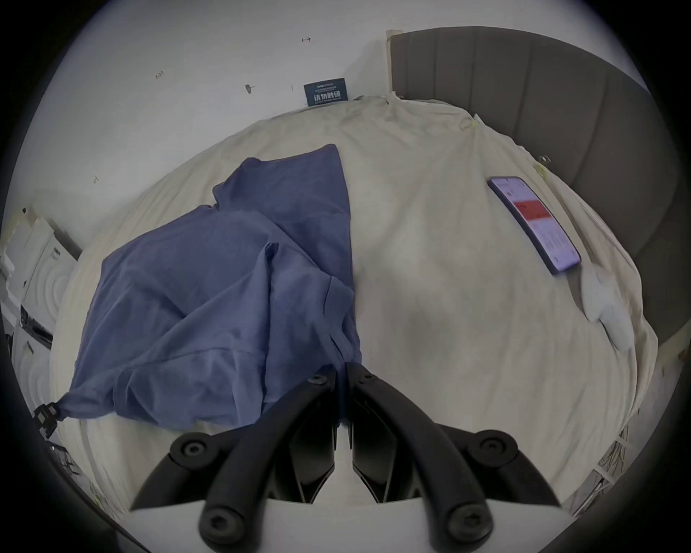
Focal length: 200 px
camera to the spot at pixel <432, 256> distance pls -> 178 mm.
What's the camera's distance to the spot at pixel <511, 208>? -> 194 mm.
Which is further into the scene, the spot at pixel <511, 341> or the spot at pixel <400, 137>? -> The spot at pixel <400, 137>.
